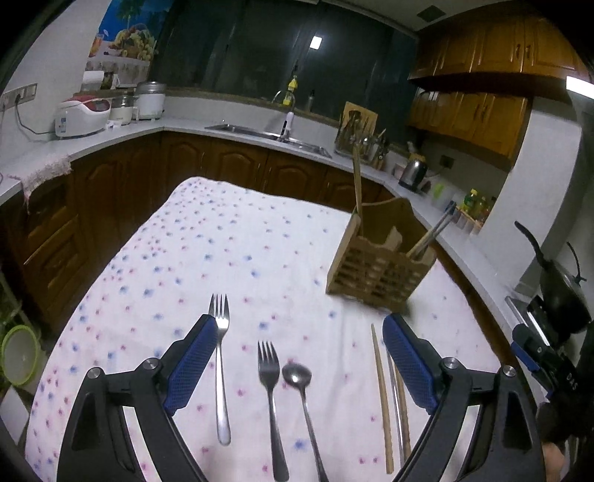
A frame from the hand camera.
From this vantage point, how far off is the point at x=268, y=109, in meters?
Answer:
1.533 meters
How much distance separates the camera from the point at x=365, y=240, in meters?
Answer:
0.325 meters
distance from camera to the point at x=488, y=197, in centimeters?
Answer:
103.2 centimeters
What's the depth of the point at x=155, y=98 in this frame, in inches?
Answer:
43.0 inches
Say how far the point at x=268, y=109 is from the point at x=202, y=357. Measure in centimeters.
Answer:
187.8 centimeters
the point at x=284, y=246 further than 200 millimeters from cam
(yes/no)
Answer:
Yes
